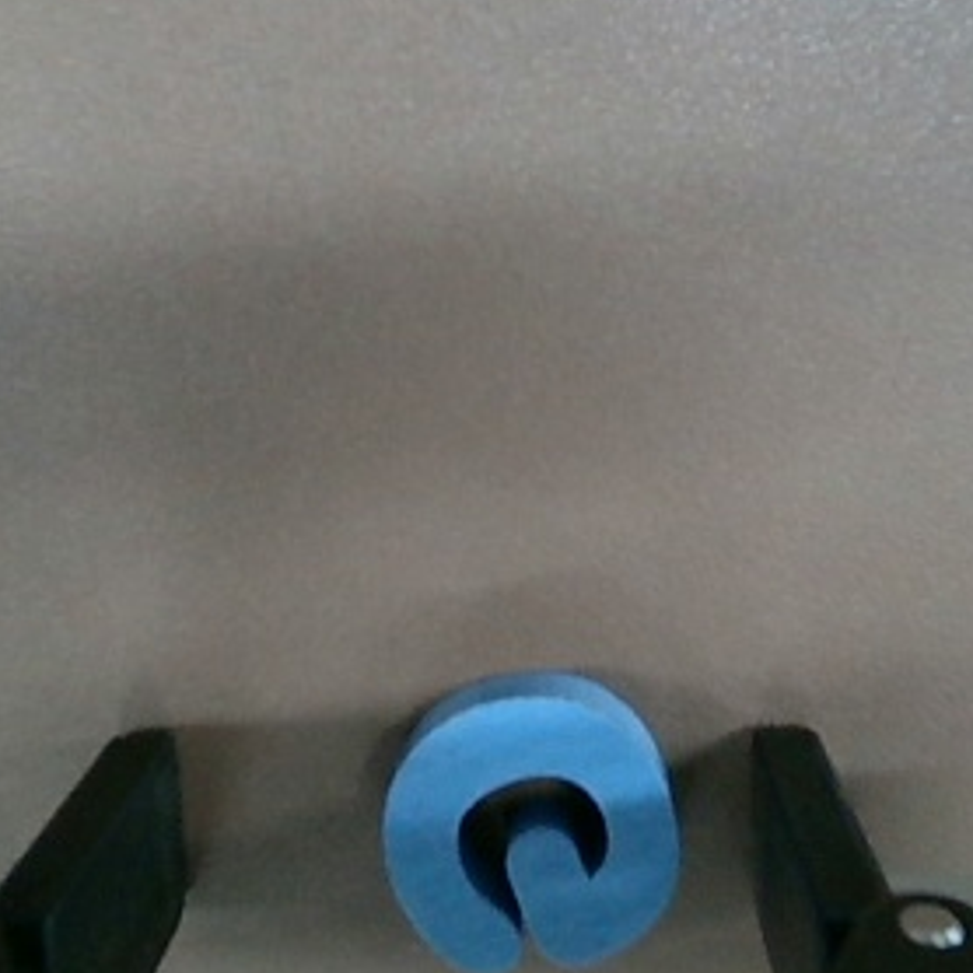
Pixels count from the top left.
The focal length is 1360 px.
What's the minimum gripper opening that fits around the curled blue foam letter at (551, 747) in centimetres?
3.1 cm

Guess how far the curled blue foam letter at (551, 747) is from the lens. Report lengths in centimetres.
14.2 cm

